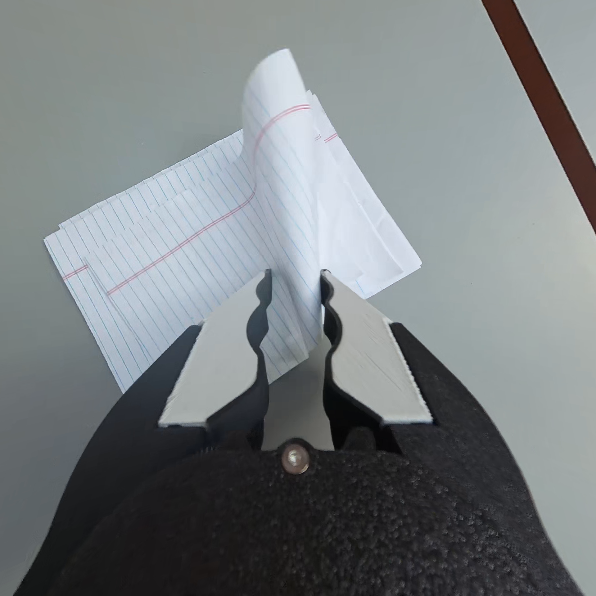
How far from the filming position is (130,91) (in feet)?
0.535

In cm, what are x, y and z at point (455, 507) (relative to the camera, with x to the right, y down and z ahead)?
(2.8, 3.8, 4.5)

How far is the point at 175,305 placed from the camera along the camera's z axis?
0.505ft

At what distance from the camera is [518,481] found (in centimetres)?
5.2

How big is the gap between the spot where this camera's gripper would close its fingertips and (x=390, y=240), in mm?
62

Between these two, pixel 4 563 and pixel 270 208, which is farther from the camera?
pixel 4 563

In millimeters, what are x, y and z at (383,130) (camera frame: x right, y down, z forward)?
(56, -109, 162)

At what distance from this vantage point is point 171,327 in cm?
15.3

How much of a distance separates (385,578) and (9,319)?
22.4 cm

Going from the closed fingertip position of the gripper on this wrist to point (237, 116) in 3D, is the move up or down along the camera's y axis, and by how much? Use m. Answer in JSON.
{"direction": "up", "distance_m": 0.103}

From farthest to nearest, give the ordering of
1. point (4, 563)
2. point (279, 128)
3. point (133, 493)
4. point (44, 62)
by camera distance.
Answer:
point (44, 62) → point (4, 563) → point (279, 128) → point (133, 493)

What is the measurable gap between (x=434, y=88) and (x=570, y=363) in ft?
0.637

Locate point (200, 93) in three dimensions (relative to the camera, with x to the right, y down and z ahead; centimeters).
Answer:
(-6.4, -13.4, 16.3)

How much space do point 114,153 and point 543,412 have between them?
31.2 centimetres

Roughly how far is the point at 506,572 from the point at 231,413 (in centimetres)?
5.7

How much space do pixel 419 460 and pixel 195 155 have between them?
0.190 metres

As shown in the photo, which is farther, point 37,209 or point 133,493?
point 37,209

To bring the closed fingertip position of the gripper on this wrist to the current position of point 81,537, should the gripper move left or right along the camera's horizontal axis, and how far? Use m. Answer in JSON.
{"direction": "left", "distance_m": 0.038}

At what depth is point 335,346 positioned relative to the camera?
0.304 ft

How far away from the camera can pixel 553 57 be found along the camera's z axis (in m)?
0.166

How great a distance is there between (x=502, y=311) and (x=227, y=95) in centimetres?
22.3

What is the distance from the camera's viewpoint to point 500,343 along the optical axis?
0.505ft

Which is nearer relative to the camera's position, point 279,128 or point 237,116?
point 279,128

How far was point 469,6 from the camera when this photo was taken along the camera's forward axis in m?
0.168

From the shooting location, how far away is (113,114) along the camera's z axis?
162mm

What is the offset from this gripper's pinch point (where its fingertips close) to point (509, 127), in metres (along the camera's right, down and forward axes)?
(0.138, -0.096, 0.010)

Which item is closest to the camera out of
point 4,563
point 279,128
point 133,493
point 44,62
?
point 133,493
